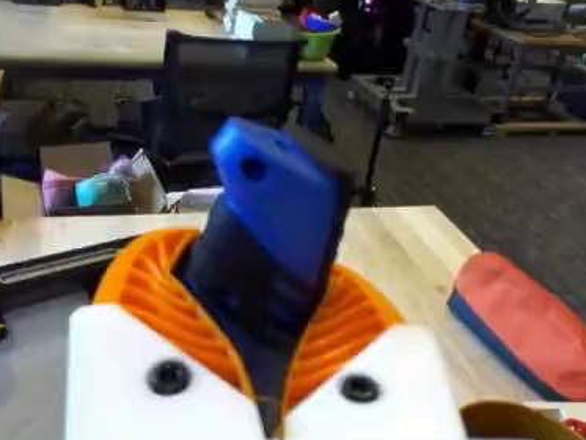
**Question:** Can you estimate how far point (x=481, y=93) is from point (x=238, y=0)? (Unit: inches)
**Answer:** Close to 117 in.

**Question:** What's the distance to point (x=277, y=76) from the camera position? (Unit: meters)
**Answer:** Depth: 1.94 m.

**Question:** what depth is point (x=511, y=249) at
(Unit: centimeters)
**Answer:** 289 cm.

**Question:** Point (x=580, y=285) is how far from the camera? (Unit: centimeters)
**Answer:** 268 cm from the camera.

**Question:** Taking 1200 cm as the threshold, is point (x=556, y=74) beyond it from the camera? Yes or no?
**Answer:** No.

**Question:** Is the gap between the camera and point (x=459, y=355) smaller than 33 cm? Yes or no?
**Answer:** No.

